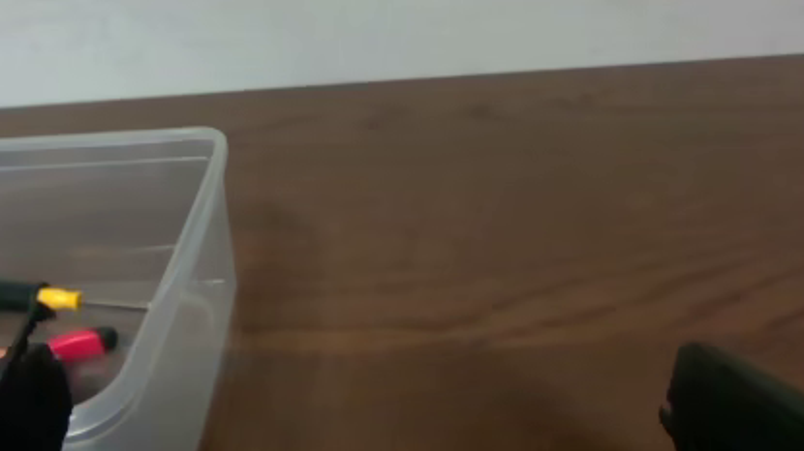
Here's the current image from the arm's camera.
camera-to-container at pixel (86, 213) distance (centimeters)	35.1
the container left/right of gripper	left
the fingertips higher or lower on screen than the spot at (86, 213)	lower
